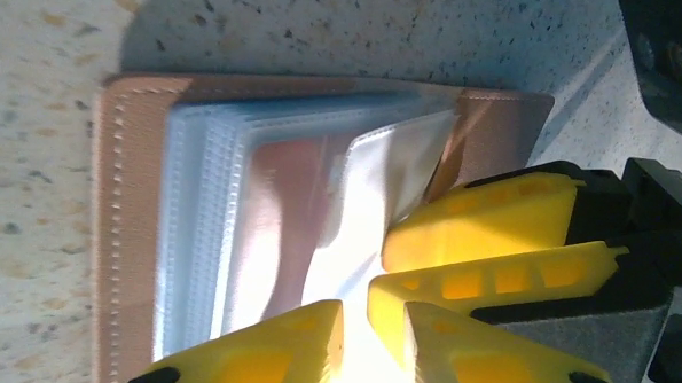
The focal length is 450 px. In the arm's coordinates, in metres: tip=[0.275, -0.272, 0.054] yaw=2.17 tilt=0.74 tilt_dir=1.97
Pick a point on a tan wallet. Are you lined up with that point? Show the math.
Tan wallet: at (500, 123)
Spot straight below the gripper: (294, 247)
Gap right in the picture ≈ 0.093 m
Gap up in the picture ≈ -0.002 m
Picture right, in the arm's axes = (cos(yaw), sin(yaw)) = (cos(2.17), sin(2.17)) = (-0.564, 0.826)
Picture up, in the arm's axes = (-sin(yaw), cos(yaw)) = (-0.826, -0.564)
Move = gap right × picture right + gap up × picture up = 0.093 × (-0.564, 0.826) + (-0.002) × (-0.826, -0.564) = (-0.051, 0.078) m
Target = tip + move = (0.275, -0.272) + (-0.051, 0.078) = (0.224, -0.194) m
Distance to move = √((-0.051)² + 0.078²) = 0.093 m
Lined up (within 0.02 m)? 0.093 ≥ 0.02, so no
